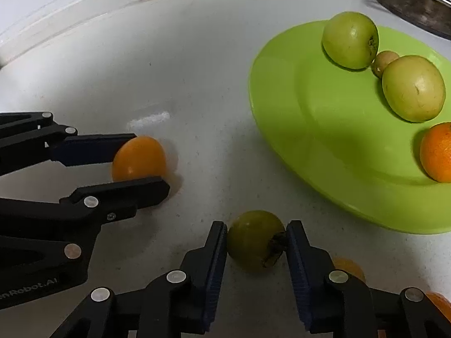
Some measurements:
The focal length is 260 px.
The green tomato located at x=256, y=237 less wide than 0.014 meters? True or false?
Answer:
false
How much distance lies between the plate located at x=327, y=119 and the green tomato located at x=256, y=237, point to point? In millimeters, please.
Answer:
That's roughly 103 millimeters.
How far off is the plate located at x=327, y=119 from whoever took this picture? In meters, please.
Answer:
Depth: 0.174 meters.
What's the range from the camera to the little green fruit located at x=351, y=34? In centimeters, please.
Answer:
I'd say 17.5 centimeters.
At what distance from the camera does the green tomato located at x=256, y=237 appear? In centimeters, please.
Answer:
Close to 10.7 centimeters.
